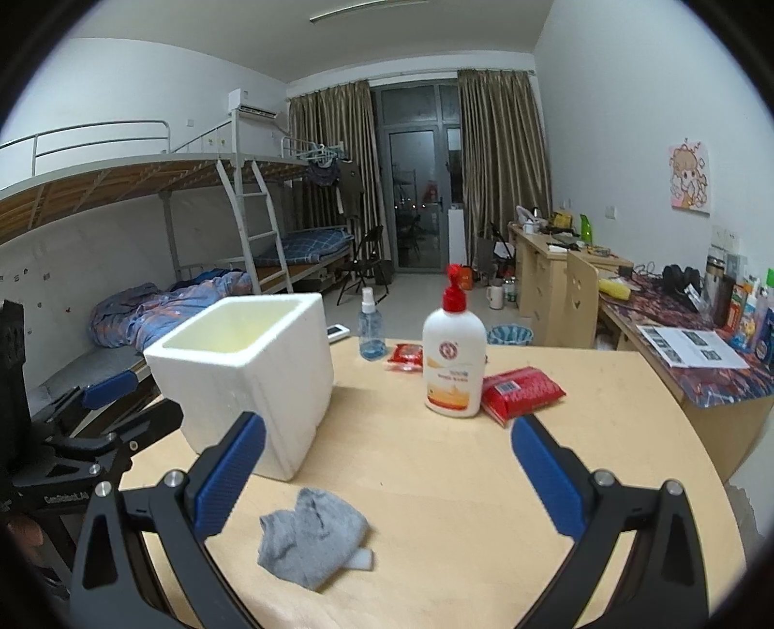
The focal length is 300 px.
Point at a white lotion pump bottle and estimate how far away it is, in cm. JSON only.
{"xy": [454, 361], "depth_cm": 34.0}
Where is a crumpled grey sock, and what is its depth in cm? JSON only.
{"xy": [312, 541], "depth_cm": 20.4}
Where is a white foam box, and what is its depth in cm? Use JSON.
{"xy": [246, 367], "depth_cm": 22.7}
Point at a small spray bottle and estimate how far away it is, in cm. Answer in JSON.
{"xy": [371, 329], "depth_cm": 51.9}
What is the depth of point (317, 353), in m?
0.367
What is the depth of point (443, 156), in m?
3.236
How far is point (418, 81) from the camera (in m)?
2.780
